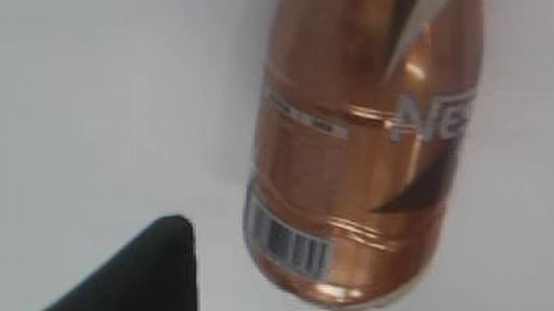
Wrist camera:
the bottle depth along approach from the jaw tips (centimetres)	6.5
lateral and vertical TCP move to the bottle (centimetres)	0.4 to the left and 1.2 up
